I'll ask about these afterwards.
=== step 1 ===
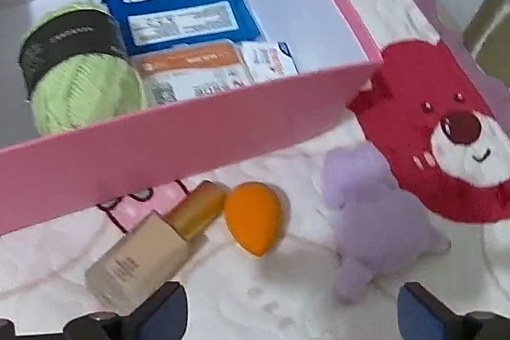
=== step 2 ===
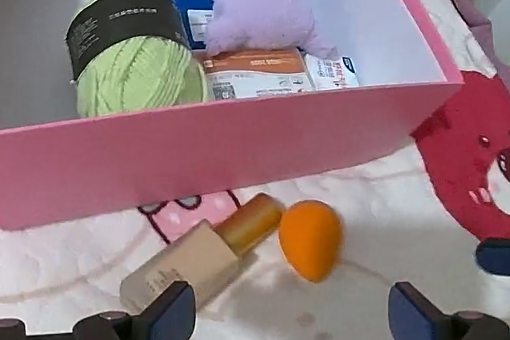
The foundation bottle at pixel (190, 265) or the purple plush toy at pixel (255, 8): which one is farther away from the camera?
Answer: purple plush toy
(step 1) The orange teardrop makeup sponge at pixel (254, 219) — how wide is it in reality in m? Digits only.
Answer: 0.044
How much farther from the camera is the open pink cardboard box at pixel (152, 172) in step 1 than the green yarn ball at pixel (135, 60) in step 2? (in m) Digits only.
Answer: 0.062
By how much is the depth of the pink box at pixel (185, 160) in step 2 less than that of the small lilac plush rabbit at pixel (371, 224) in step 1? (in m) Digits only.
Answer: 0.136
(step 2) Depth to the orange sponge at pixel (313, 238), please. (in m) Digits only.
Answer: 0.298
